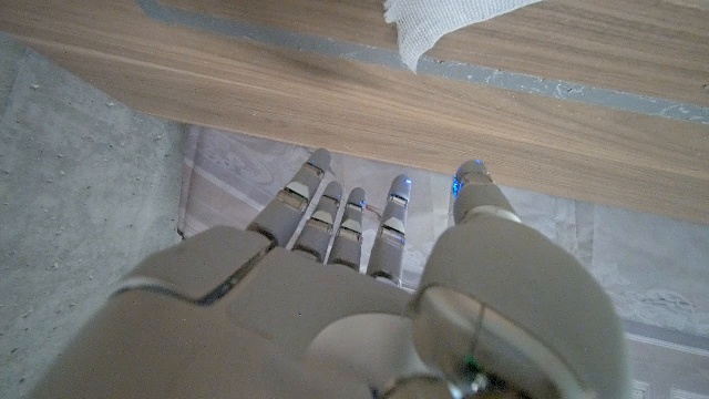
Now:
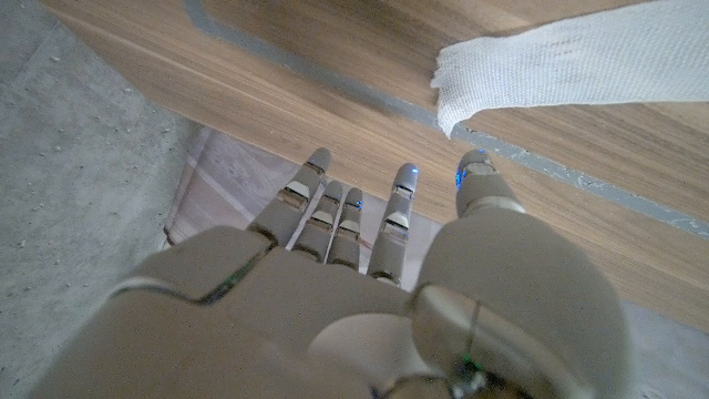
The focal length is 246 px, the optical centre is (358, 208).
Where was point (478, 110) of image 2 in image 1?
[439, 36]
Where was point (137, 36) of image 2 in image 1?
[102, 43]
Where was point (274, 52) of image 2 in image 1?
[230, 26]
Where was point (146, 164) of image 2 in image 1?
[147, 174]
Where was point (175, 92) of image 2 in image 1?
[154, 95]
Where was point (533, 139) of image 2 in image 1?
[501, 55]
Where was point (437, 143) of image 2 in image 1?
[410, 84]
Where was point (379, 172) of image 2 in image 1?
[366, 131]
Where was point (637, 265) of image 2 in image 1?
[639, 170]
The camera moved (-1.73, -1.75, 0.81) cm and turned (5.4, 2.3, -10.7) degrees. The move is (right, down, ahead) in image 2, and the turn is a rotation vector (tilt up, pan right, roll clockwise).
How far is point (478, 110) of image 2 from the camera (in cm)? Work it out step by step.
Match in image 1: (439, 36)
Lens distortion: small, but non-square pixels can throw off triangulation
Depth ≈ 17.2 cm
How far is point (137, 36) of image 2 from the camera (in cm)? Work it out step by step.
Match in image 1: (102, 43)
Lens distortion: small, but non-square pixels can throw off triangulation
Depth ≈ 24.9 cm
